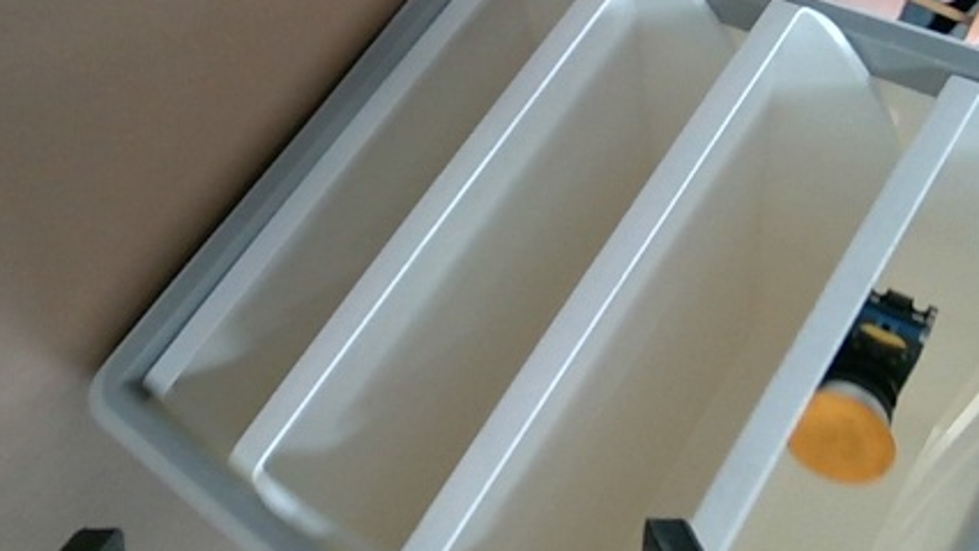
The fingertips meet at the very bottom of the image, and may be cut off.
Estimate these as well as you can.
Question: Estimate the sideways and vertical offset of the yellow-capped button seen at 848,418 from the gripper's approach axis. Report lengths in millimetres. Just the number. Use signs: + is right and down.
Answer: 148, 22

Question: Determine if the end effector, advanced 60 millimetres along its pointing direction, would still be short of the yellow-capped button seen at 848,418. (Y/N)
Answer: Y

